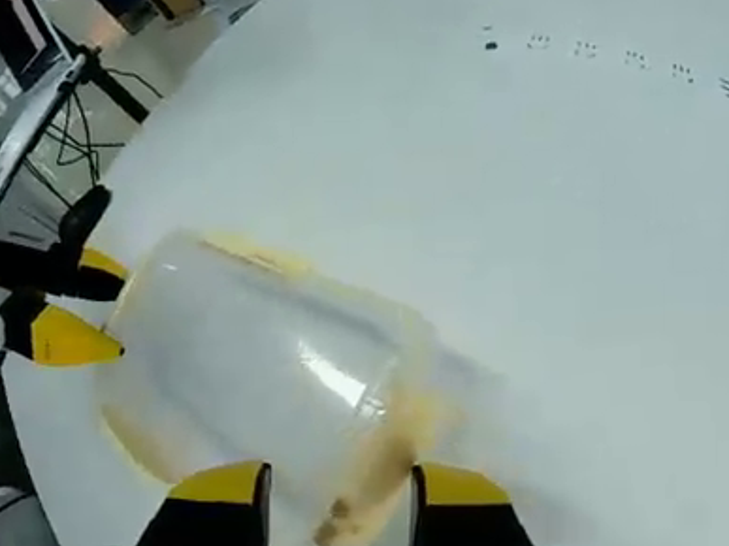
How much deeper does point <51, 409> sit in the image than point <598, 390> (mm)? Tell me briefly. Roughly 153 mm.
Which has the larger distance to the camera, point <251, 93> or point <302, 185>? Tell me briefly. Point <251, 93> is further away.
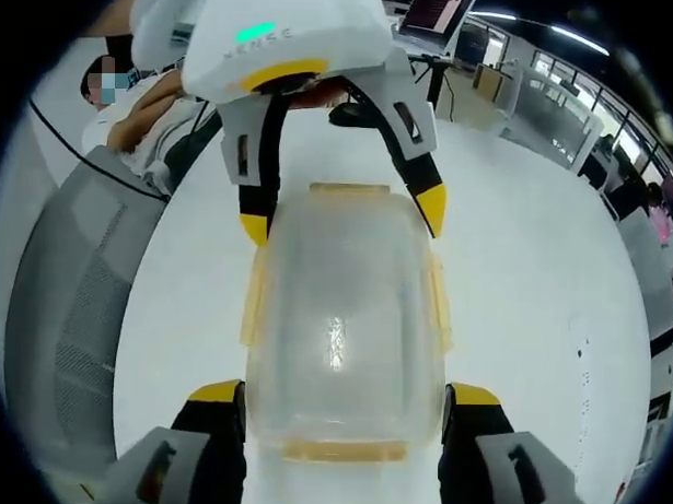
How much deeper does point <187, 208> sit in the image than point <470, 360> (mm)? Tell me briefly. Roughly 110 mm.
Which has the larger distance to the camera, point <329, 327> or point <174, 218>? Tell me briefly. Point <174, 218> is further away.
